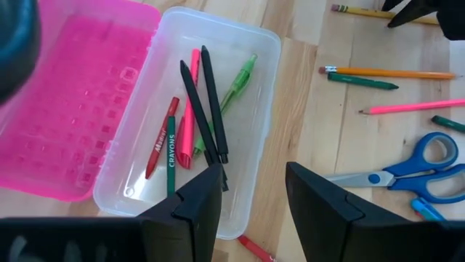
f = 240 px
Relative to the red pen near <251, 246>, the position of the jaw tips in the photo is higher.
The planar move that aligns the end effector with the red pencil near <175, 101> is 7.3 centimetres left and 0.1 centimetres up.
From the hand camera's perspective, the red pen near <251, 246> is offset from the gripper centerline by 12.0 centimetres down.
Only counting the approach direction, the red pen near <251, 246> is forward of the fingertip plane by 7.5 centimetres.
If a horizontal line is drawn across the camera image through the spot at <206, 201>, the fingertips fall above it.
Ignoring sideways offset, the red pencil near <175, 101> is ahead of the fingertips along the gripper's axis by 15.1 centimetres.
